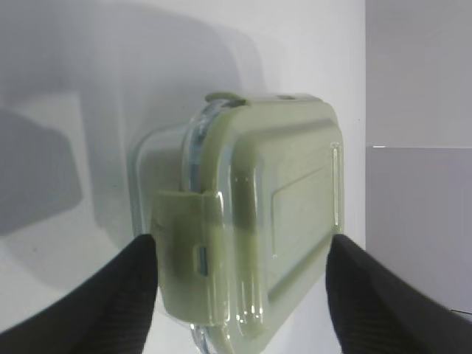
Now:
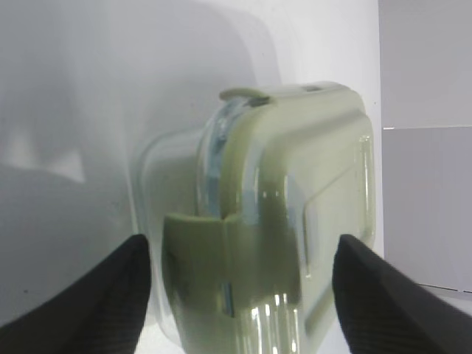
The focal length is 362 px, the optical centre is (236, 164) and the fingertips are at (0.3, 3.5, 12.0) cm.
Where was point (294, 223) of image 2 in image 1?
[261, 205]
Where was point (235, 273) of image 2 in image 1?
[208, 238]
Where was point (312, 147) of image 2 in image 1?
[281, 145]
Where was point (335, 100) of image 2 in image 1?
[307, 109]
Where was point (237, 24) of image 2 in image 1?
[227, 39]
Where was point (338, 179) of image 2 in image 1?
[307, 176]
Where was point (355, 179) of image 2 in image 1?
[325, 180]
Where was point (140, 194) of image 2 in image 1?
[134, 178]
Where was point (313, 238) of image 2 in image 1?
[279, 221]
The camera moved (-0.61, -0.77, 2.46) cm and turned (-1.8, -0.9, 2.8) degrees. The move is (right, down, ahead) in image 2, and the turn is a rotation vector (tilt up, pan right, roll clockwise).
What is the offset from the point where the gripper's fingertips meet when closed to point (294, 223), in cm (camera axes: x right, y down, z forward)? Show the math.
In image 1: (261, 205)
Lens distortion: small
Without the rotation = (261, 205) rotated by (1.8, 0.9, -2.8) degrees = (268, 192)
Parallax in y = 192 − 223 = -31 px
Pixels from centre = 192 − 164 = 28 px
Depth = (focal length × move down − pixels from centre × move ahead) ÷ parallax = (362 × (-0.77) − 28 × 2.46) ÷ (-31) = (-278.74 − 68.88) ÷ (-31) = -347.62 ÷ (-31) = 11.2 cm
Right of the camera = (x − centre x) × depth ÷ focal length = (294 − 236) × 11.2 ÷ 362 = 1.8 cm
Down from the camera = (y − centre y) × depth ÷ focal length = (223 − 164) × 11.2 ÷ 362 = 1.8 cm
Offset = (right, down, depth) − fingertips = (1.8, 1.8, 11.2) − (0.3, 3.5, 12.0) = (1.5, -1.7, -0.8) cm
Between the fingers? no
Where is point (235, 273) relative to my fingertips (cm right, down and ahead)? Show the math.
In image 1: (208, 238)
Lens distortion: small
Without the rotation = (208, 238) rotated by (1.8, 0.9, -2.8) degrees = (217, 227)
Parallax in y = 227 − 273 = -46 px
Pixels from centre = 227 − 164 = 63 px
Depth = (focal length × move down − pixels from centre × move ahead) ÷ parallax = (362 × (-0.77) − 63 × 2.46) ÷ (-46) = (-278.74 − 154.98) ÷ (-46) = -433.72 ÷ (-46) = 9.4 cm
Right of the camera = (x − centre x) × depth ÷ focal length = (235 − 236) × 9.4 ÷ 362 = 0.0 cm
Down from the camera = (y − centre y) × depth ÷ focal length = (273 − 164) × 9.4 ÷ 362 = 2.8 cm
Offset = (right, down, depth) − fingertips = (0.0, 2.8, 9.4) − (0.3, 3.5, 12.0) = (-0.3, -0.7, -2.6) cm
Between the fingers? maybe
